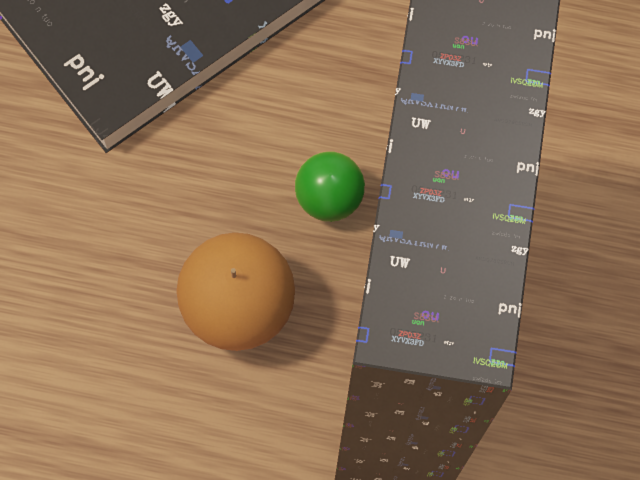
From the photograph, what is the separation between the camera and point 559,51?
920 millimetres

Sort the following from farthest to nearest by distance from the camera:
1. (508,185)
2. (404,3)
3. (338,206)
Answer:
(404,3)
(338,206)
(508,185)

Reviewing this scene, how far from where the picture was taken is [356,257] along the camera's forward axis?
0.878 m

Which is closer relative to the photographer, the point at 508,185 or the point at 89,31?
the point at 508,185

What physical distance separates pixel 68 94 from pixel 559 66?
291mm

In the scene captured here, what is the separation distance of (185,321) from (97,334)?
61mm

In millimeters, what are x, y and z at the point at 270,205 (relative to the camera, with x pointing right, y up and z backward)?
(-29, 20, -887)

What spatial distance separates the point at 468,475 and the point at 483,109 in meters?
0.330

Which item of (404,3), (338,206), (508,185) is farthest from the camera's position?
(404,3)

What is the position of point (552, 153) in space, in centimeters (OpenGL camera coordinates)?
(13.6, 5.1, -90.0)

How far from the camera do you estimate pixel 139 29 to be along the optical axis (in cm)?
89.6

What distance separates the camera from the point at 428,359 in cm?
53.3

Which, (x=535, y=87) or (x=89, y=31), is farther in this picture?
(x=89, y=31)

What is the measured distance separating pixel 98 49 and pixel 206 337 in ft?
0.622

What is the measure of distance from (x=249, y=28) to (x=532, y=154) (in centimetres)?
37.2

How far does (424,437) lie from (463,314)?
0.362 ft

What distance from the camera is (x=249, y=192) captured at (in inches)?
35.00

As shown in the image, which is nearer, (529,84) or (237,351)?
(529,84)

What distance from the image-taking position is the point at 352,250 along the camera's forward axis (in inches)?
34.61

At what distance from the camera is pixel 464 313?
53.8 centimetres

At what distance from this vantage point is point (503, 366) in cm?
53.2

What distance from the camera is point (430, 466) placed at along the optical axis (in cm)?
69.3

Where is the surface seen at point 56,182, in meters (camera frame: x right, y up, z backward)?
(-0.153, 0.033, -0.889)
